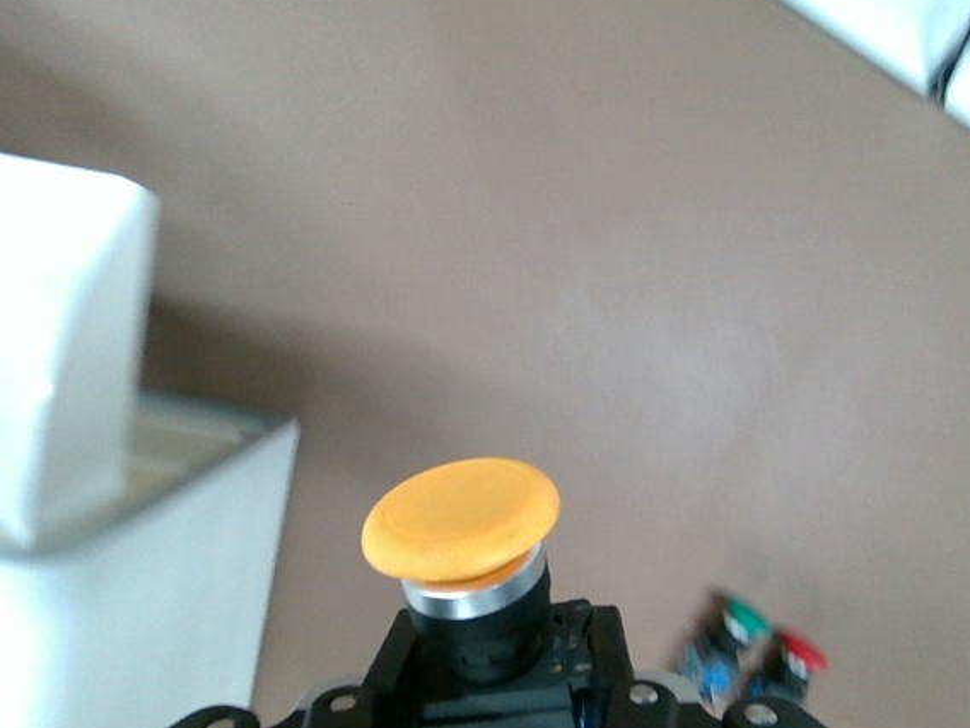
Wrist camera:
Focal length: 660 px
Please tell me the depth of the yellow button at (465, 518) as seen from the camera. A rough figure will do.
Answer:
128 millimetres
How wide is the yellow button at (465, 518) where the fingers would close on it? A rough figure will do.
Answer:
39 millimetres
